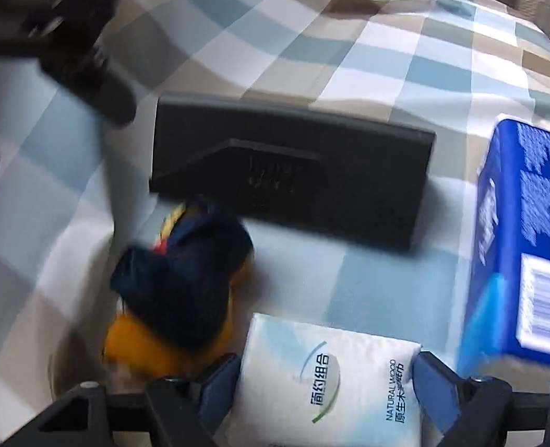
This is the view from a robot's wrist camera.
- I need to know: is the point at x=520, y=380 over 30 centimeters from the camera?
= No.
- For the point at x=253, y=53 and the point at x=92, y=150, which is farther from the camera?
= point at x=253, y=53
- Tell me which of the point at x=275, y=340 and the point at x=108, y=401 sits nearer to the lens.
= point at x=108, y=401
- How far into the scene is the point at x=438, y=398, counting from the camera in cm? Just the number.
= 9.7
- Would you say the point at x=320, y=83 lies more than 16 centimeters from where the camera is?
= Yes.
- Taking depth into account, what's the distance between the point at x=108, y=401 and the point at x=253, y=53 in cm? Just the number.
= 34.0
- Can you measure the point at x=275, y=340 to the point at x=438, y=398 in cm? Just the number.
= 5.8
